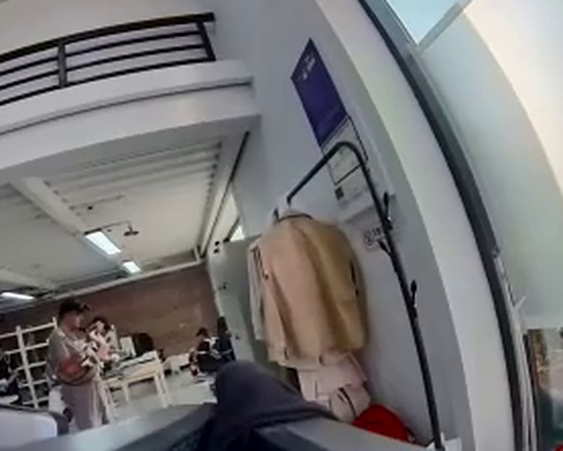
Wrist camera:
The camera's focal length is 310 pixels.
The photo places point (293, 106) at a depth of 1.80 metres.
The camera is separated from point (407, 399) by 1.32 metres.
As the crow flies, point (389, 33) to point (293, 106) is 0.67 metres.
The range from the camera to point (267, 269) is 1.49 metres.
